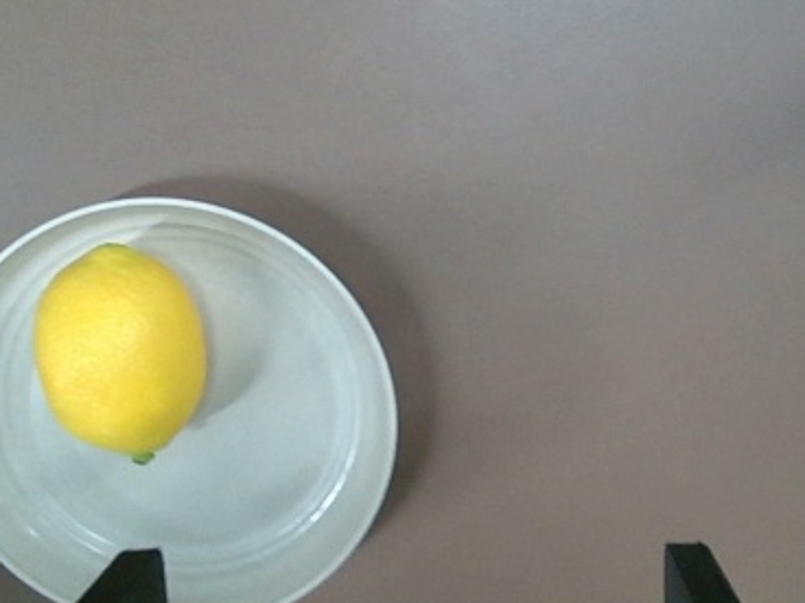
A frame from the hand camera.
**Would panning the wrist camera slightly left bring the plate seen at (261, 497) nearer the image centre?**
Yes

**To bring the plate seen at (261, 497) to the middle of the view, should the image content be dragged left or right?**
Right

**Which half of the photo could be discarded by mistake without losing the lemon seen at (121, 339), right or left?**
Right

**For the longest reach from an image edge to the lemon seen at (121, 339), should the arm enter from the right or left edge?**
Right

